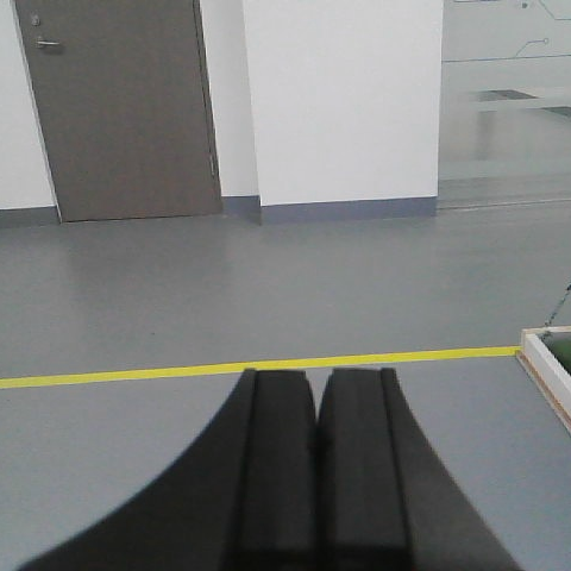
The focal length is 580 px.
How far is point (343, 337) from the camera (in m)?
1.984
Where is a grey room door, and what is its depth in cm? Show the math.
Pixel: (115, 107)
Opposite edges: (38, 116), (209, 96)
Size in the image = sqrt((209 - 38)^2 + (116 - 96)^2) = 172 px
Real size: about 92.1 cm
Depth = focal length * real size / size in the image = 580 * 92.1 / 172 = 310.6 cm
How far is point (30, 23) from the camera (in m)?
2.977
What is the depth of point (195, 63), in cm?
307.1
